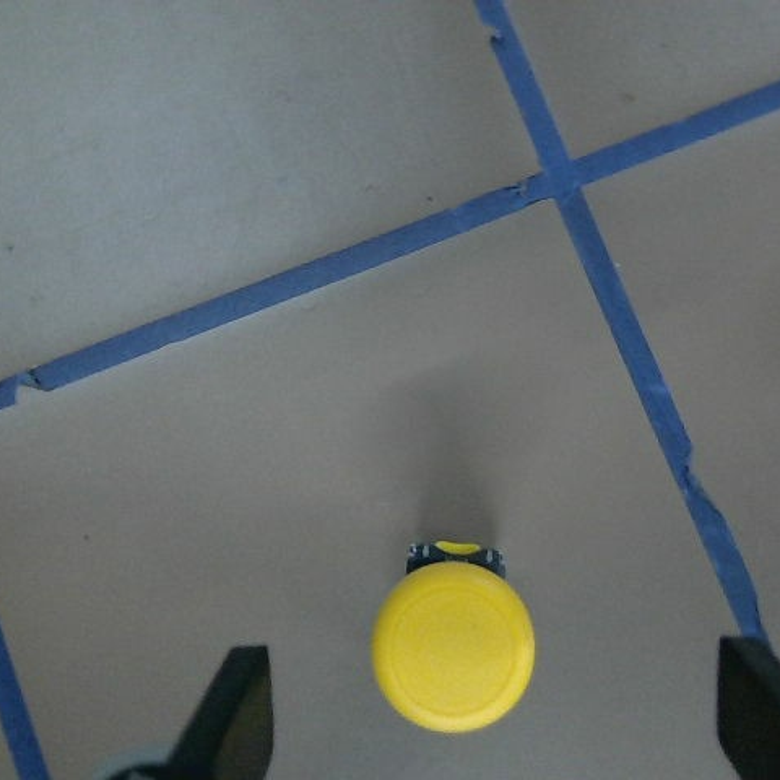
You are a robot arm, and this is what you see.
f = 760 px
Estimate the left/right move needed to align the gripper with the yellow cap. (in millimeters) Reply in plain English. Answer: About 7mm to the left, I think.
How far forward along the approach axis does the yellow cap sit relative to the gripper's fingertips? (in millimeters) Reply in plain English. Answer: That'd be 20mm.
